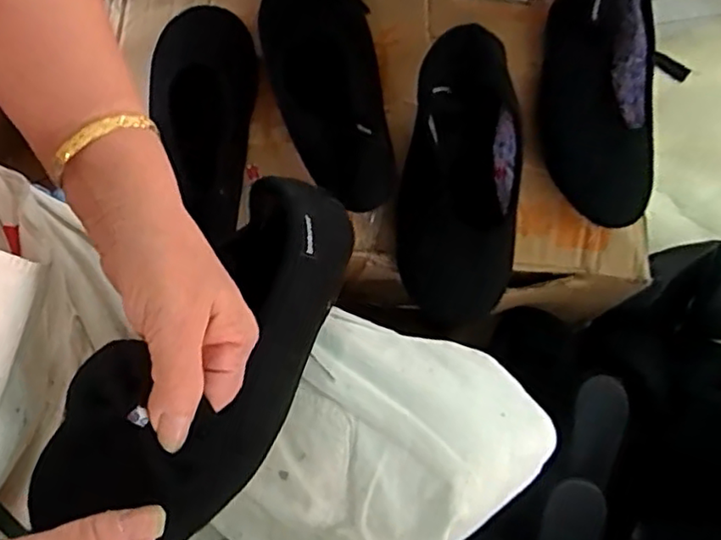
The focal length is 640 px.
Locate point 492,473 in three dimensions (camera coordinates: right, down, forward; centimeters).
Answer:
(7.6, 12.6, 40.9)

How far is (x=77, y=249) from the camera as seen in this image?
0.396 m

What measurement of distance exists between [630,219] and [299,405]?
0.356 m

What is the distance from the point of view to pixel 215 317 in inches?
11.37

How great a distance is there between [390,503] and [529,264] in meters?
0.315

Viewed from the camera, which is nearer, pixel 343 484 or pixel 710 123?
pixel 343 484

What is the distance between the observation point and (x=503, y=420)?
1.379 feet

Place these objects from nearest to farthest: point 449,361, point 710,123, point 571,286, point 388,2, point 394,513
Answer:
point 394,513, point 449,361, point 571,286, point 388,2, point 710,123

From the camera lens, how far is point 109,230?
11.39 inches

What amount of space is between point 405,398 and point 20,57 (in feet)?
0.941

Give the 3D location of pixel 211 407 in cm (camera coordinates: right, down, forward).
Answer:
(-7.1, 6.5, 29.0)

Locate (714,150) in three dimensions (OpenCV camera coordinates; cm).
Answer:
(48.7, -16.6, 103.3)

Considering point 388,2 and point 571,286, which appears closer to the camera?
point 571,286

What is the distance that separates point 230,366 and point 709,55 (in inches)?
41.07

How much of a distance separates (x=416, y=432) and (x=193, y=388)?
16.7cm

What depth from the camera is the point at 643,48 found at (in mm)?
680

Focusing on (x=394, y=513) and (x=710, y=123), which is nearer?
(x=394, y=513)

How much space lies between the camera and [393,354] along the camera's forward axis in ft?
1.387

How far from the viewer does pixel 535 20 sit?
0.708 meters

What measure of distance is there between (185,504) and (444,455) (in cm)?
16.9

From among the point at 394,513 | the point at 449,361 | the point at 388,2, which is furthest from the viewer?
the point at 388,2

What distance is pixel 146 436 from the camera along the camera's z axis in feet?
0.907

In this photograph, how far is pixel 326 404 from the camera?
0.391m
